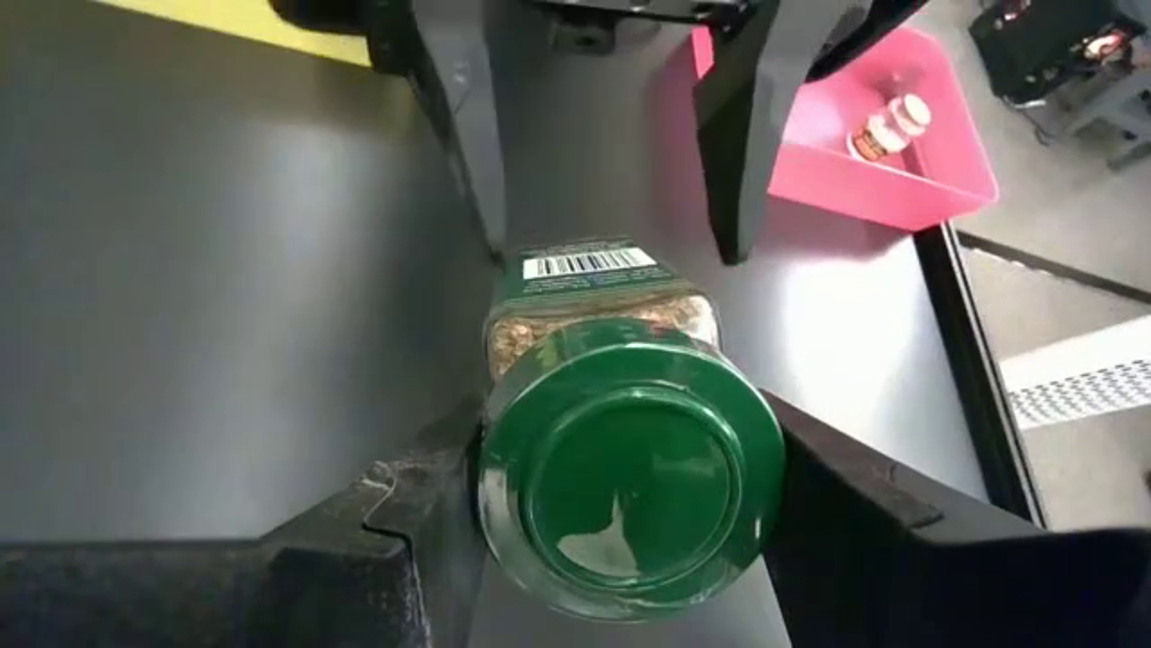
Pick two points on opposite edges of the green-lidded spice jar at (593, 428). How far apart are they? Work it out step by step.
Actual size ≈ 4.1 cm
Endpoints: (487, 422), (781, 441)
Size in the image = √((781 − 487)² + (441 − 422)²) = 295 px
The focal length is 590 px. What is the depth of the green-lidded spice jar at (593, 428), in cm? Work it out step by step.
Distance = focal length × actual size ÷ size in the image = 590 × 4.1 ÷ 295 = 8.2 cm
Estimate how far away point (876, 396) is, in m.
0.439
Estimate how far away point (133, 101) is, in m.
0.301
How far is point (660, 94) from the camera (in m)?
0.470
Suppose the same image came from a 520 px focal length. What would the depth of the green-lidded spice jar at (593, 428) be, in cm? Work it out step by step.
Distance = focal length × actual size ÷ size in the image = 520 × 4.1 ÷ 295 = 7.2 cm
